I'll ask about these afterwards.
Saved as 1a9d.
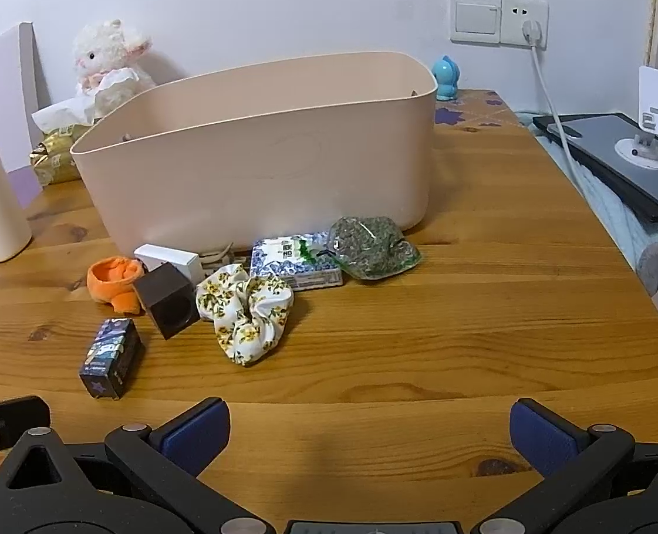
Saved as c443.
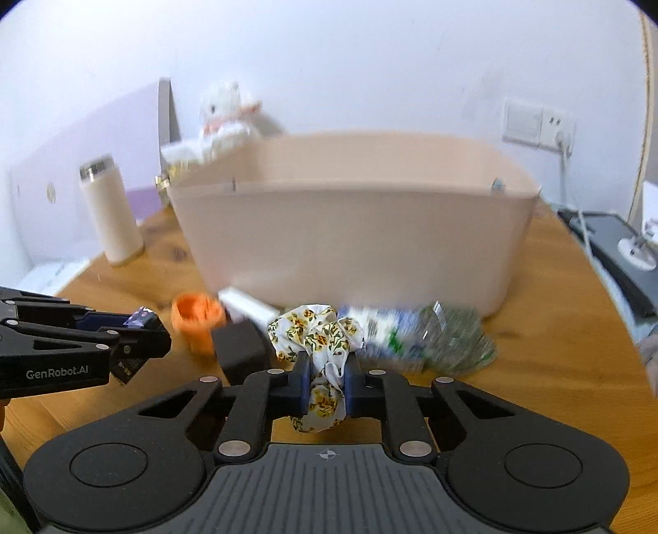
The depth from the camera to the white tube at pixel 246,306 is 8.9 inches.
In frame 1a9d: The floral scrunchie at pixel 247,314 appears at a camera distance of 11.0 inches.
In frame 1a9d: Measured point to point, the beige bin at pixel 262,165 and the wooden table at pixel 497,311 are 7.4 inches apart.
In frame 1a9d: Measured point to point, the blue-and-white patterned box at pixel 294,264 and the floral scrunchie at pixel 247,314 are 1.9 inches apart.
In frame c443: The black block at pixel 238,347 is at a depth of 7.6 inches.
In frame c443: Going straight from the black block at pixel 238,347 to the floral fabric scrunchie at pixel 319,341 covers 3.4 inches.
